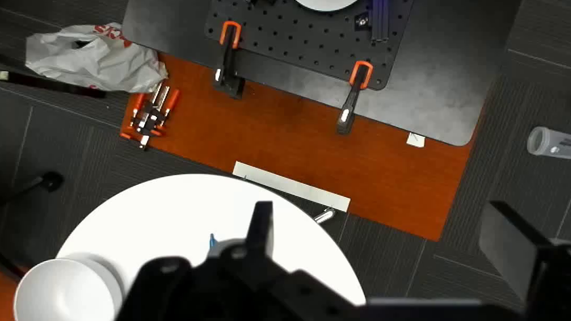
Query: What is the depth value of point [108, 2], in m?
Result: 1.546 metres
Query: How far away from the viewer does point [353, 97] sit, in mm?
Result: 608 millimetres
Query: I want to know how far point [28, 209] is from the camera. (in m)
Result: 1.656 metres
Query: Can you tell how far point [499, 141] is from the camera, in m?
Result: 1.366 metres
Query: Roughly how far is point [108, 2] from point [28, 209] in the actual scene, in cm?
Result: 90.7 centimetres
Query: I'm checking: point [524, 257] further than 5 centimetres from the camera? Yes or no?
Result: yes
